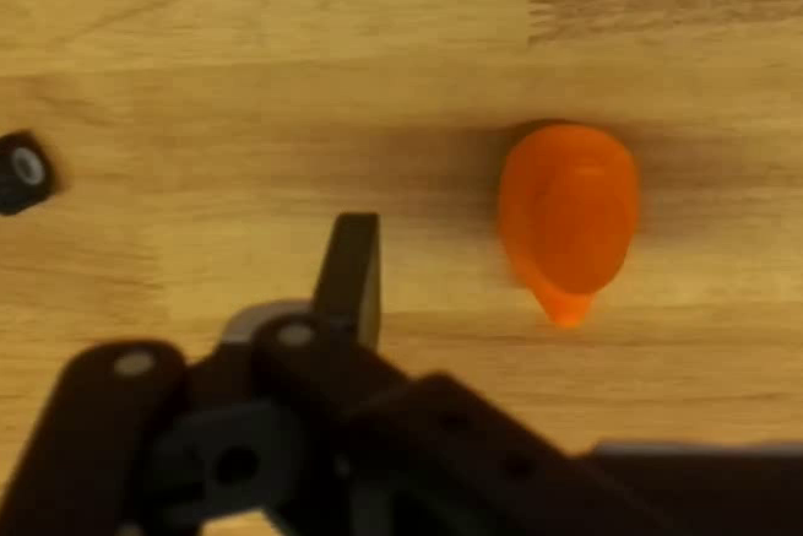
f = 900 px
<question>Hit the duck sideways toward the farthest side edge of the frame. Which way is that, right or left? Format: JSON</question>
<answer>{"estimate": "left"}</answer>
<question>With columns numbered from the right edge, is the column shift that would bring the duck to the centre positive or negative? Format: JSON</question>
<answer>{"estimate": "positive"}</answer>
